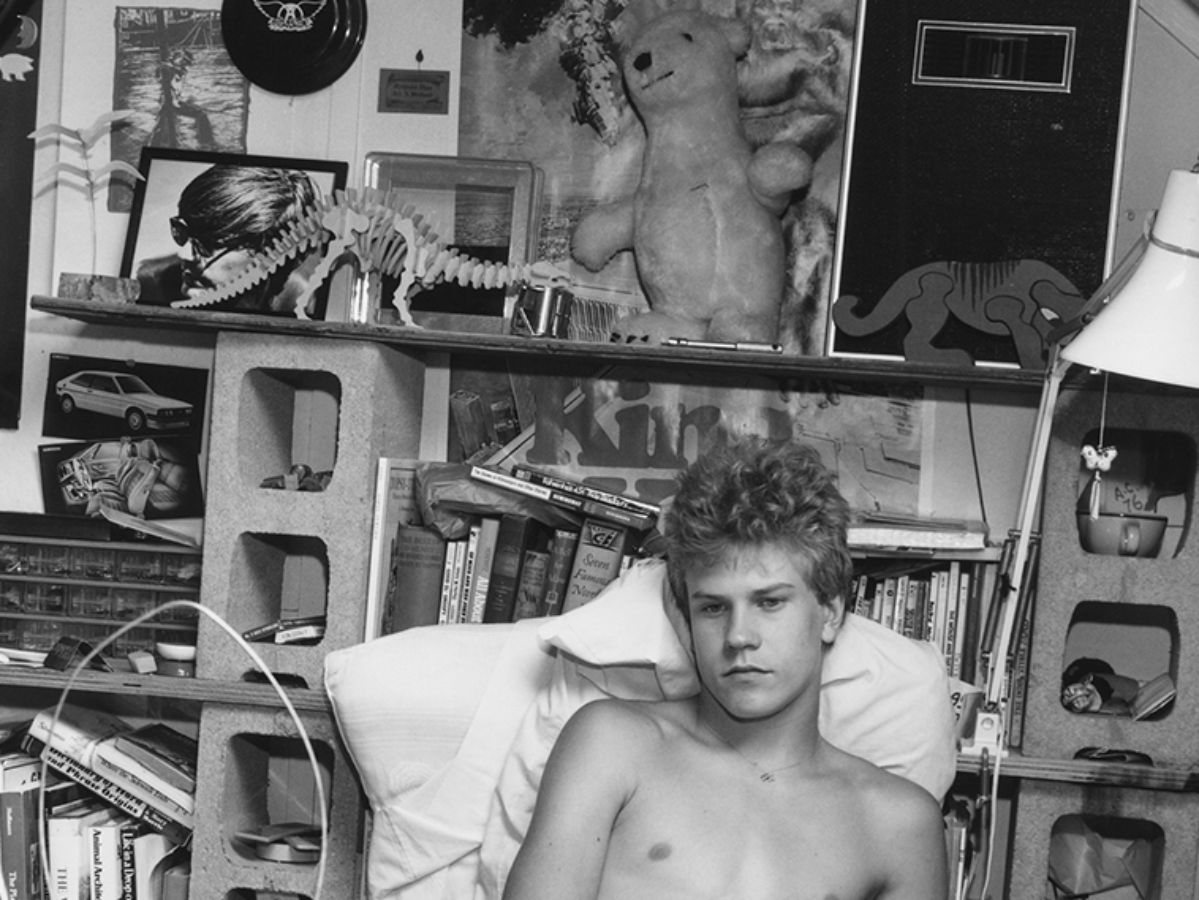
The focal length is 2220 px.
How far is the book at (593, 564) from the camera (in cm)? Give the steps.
Edges: (592, 518), (570, 611)
Real size ≈ 12.6 cm
Size in pixels = √((592 − 570)² + (611 − 518)²) = 96 px
Depth = focal length × real size ÷ size in pixels = 2220 × 12.6 ÷ 96 = 291.4 cm
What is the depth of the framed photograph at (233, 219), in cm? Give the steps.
Edges: (136, 186), (344, 186)
Real size ≈ 28.7 cm
Size in pixels = 344 − 136 = 208 px
Depth = focal length × real size ÷ size in pixels = 2220 × 28.7 ÷ 208 = 306.3 cm
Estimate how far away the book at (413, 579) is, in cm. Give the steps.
Edges: (423, 525), (408, 629)
Real size ≈ 14.0 cm
Size in pixels = √((423 − 408)² + (629 − 525)²) = 105 px
Depth = focal length × real size ÷ size in pixels = 2220 × 14.0 ÷ 105 = 296.0 cm
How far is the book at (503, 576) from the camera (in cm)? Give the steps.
Edges: (516, 516), (497, 622)
Real size ≈ 14.4 cm
Size in pixels = √((516 − 497)² + (622 − 516)²) = 108 px
Depth = focal length × real size ÷ size in pixels = 2220 × 14.4 ÷ 108 = 296.0 cm
